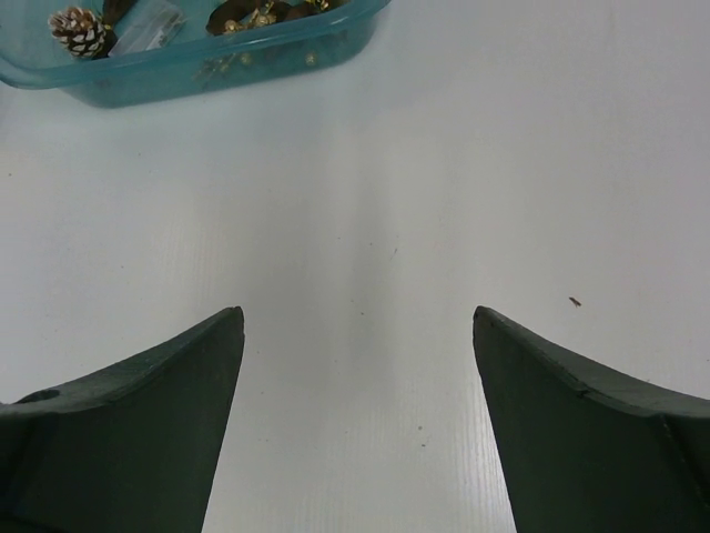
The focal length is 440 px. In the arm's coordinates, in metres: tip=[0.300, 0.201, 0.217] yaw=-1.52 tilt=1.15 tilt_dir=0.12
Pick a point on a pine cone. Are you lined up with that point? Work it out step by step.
Pine cone: pixel (78, 28)
Going straight down, the gripper lands at: (389, 352)
Error right in the picture ≈ -0.284 m
Error up in the picture ≈ 0.303 m
Picture right, in the arm's axes = (cos(yaw), sin(yaw)) = (cos(-1.52), sin(-1.52)) = (0.051, -0.999)
Picture up, in the arm's axes = (-sin(yaw), cos(yaw)) = (0.999, 0.051)
Move = error right * picture right + error up * picture up = -0.284 * (0.051, -0.999) + 0.303 * (0.999, 0.051) = (0.288, 0.299) m
New position = tip + move = (0.300, 0.201) + (0.288, 0.299) = (0.588, 0.500) m
Length of the move = sqrt(0.288^2 + 0.299^2) = 0.415 m
Lined up (within 0.02 m)? 0.415 >= 0.02, so no
